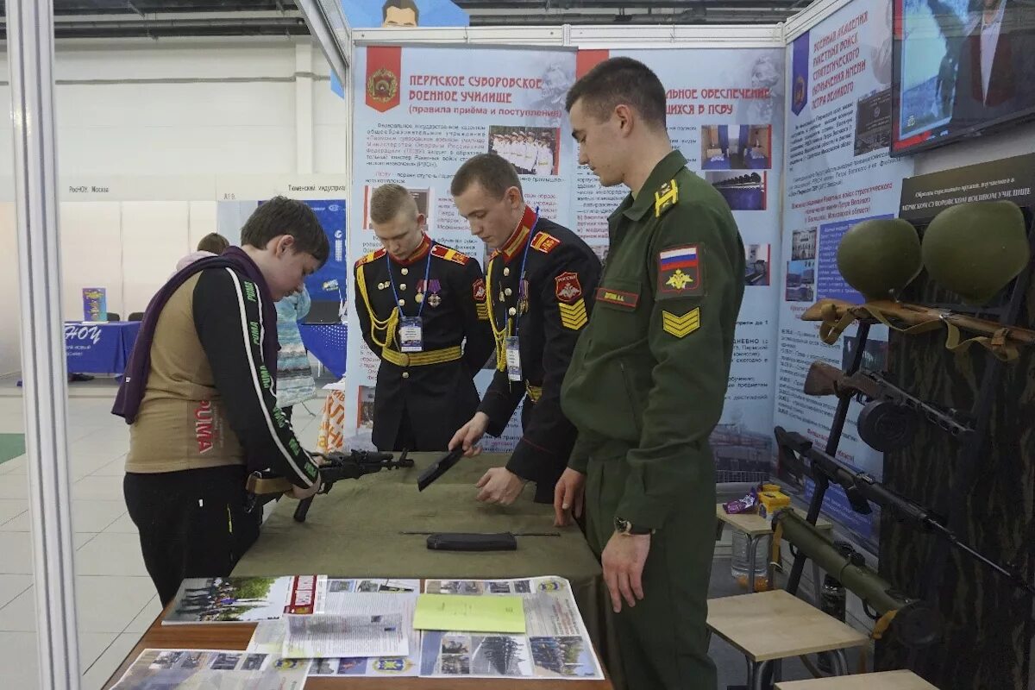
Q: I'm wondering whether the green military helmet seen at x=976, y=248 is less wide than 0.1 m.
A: no
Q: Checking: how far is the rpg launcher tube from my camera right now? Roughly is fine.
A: 2.7 m
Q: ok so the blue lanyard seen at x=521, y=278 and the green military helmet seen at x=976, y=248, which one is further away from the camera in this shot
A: the blue lanyard
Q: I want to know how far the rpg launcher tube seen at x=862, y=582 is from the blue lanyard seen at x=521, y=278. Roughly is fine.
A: 1.3 m
